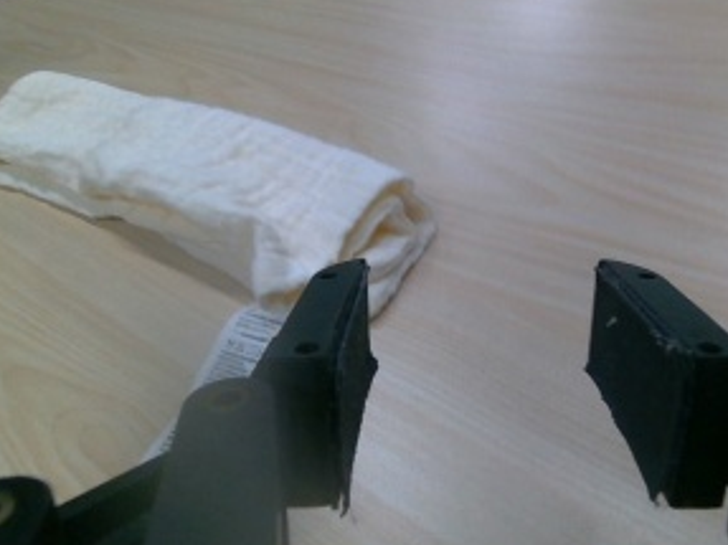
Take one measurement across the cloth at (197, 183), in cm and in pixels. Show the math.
Real size ≈ 6.3 cm
Opposite edges: (177, 242), (223, 110)
Size in pixels = √((223 − 177)² + (242 − 110)²) = 140 px
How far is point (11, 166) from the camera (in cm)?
29.2
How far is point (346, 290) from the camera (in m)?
0.092
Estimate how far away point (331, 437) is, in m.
0.073
